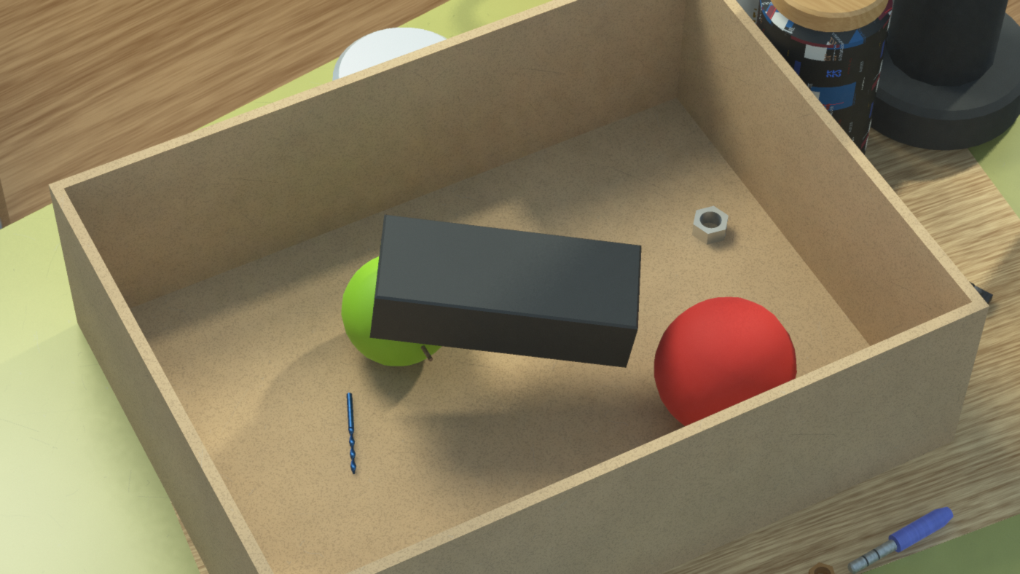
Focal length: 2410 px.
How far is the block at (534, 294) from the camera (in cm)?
126.9
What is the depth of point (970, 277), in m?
1.409
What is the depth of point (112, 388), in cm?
134.9
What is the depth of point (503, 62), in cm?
138.8
